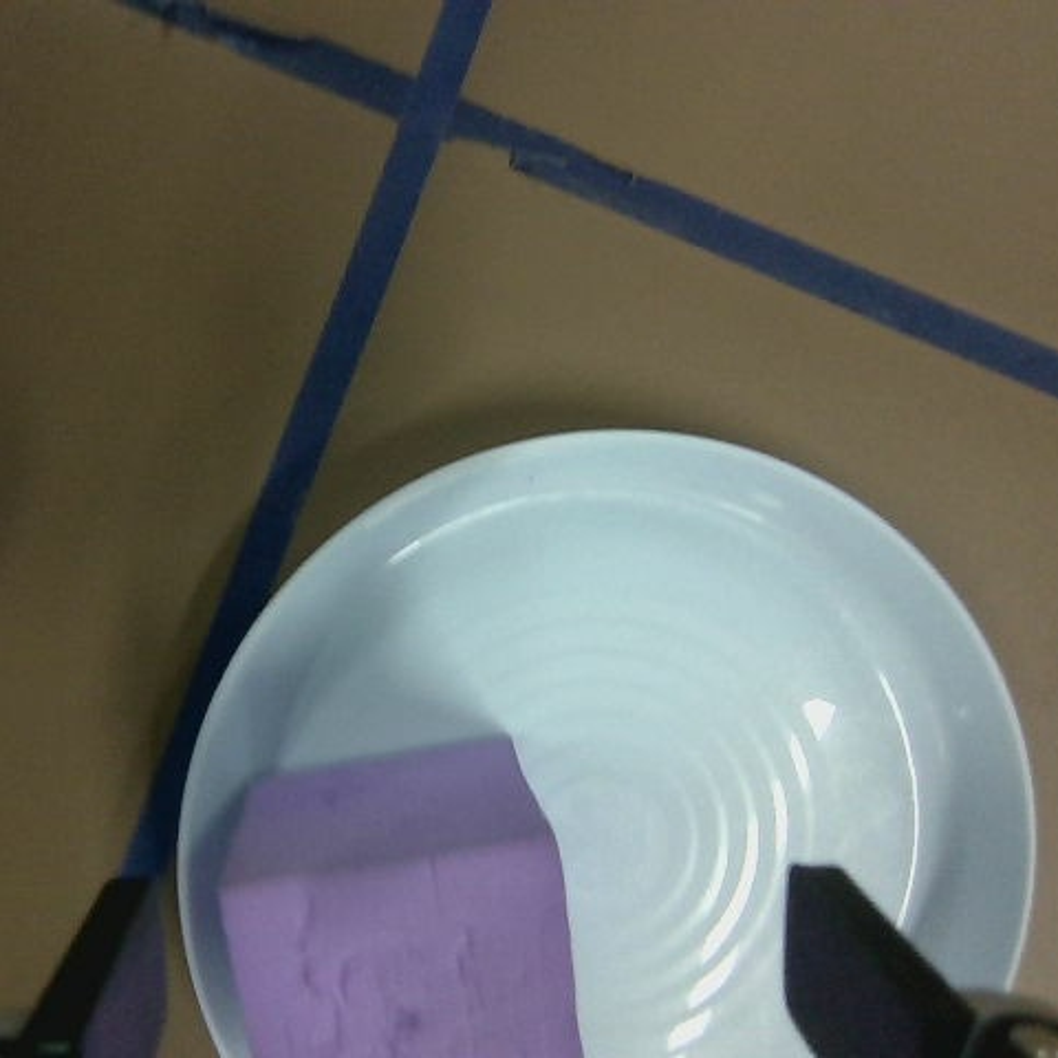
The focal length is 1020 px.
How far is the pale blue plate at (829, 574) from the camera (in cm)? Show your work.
True size ≈ 19.0 cm
Edge pixels: (199, 745), (1023, 745)
Size in pixels = 1023 - 199 = 824 px
Distance = focal length * true size / size in pixels = 1020 * 19.0 / 824 = 23.5 cm
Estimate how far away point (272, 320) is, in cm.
23.4
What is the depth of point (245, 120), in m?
0.23
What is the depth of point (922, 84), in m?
0.24
